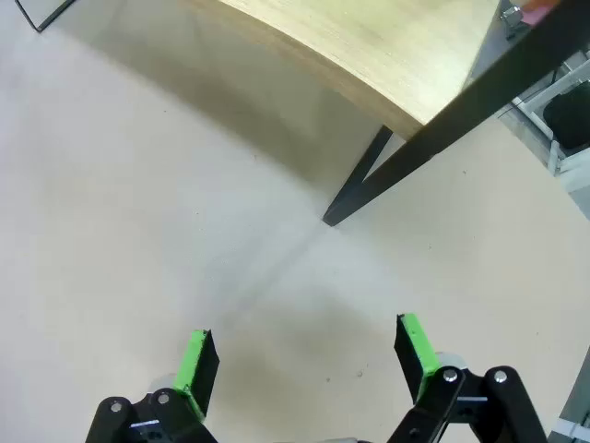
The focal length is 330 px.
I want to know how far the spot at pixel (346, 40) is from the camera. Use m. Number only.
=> 0.105
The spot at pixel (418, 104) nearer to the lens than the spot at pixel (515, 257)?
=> yes
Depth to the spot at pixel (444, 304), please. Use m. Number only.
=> 0.264
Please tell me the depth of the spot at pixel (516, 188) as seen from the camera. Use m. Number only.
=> 0.297
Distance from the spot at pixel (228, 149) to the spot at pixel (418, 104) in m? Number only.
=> 0.186
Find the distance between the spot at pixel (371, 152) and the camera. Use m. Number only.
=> 0.277
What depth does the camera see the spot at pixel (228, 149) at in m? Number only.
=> 0.261
